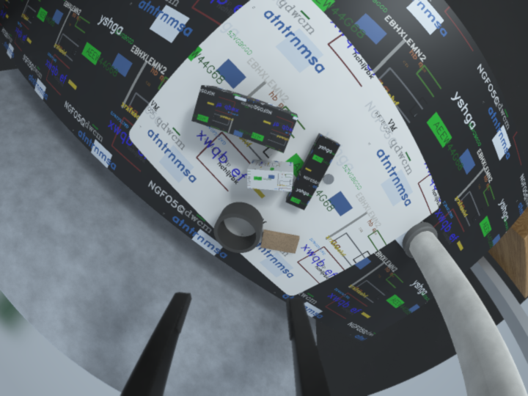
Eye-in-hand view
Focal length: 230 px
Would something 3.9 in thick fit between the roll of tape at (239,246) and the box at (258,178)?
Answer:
no
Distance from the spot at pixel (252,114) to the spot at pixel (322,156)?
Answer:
about 5.5 in
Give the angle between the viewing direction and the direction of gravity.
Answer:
about 26°
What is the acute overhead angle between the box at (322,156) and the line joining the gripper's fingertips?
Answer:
about 69°
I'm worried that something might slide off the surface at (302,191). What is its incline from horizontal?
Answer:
about 0°
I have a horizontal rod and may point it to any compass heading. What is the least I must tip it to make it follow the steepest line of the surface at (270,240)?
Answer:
about 0°
